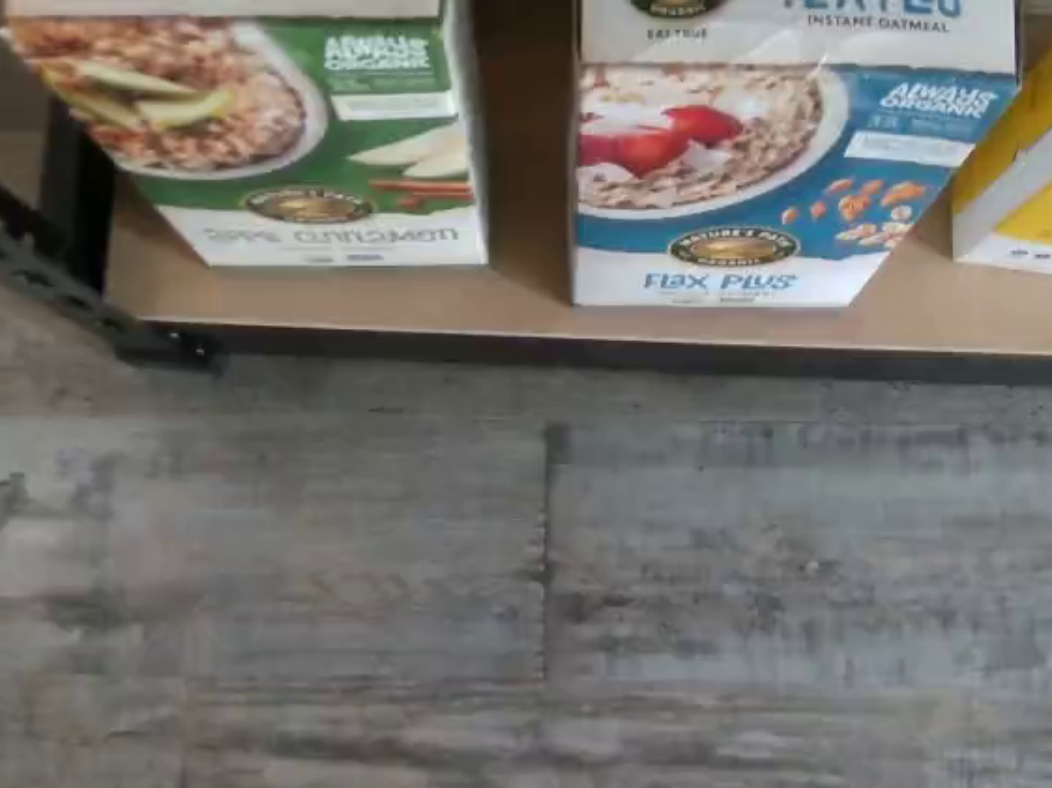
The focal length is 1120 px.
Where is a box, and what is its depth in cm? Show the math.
Location: (764, 178)
Endpoints: (577, 153), (968, 153)
Apparent size = 968 − 577 = 391 px
Real size ≈ 12.2 cm
Depth = focal length × real size ÷ apparent size = 1120 × 12.2 ÷ 391 = 34.9 cm
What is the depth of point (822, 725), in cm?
57.0
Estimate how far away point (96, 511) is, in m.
0.584
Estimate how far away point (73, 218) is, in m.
0.475
